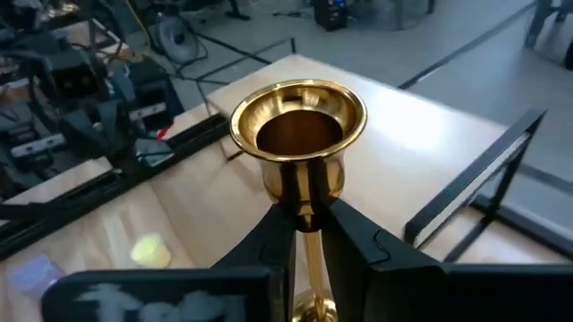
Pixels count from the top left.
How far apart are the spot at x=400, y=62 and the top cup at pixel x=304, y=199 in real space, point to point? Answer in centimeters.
About 284.3 centimeters

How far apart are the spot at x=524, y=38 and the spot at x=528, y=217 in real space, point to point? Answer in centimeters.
About 299.4 centimeters

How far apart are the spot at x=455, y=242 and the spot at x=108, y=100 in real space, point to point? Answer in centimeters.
About 48.7 centimeters

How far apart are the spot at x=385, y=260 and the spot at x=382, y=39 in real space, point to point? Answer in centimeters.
About 335.5 centimeters

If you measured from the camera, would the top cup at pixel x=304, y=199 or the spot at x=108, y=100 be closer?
The top cup at pixel x=304, y=199

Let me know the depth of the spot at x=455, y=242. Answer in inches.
About 15.1 inches

